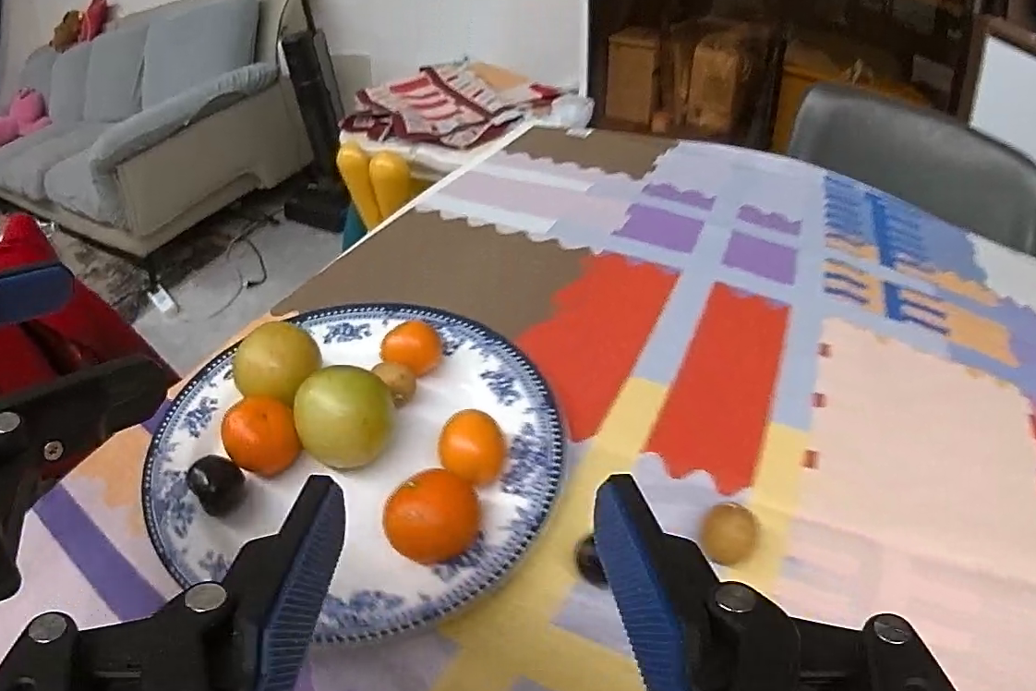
[request] Rotating the picture 90 degrees counterclockwise, which would sit farther left, the orange @ (x=432, y=516) or the yellow-green fruit @ (x=345, y=408)?
[reply] the yellow-green fruit
[request] After exchanging the two side halves of this picture, would the left half contain the yellow-green fruit @ (x=345, y=408)?
[reply] no
[request] If you cut the picture in two and binned the half without the yellow-green fruit @ (x=345, y=408), which half, right or left, did you bin?
[reply] right
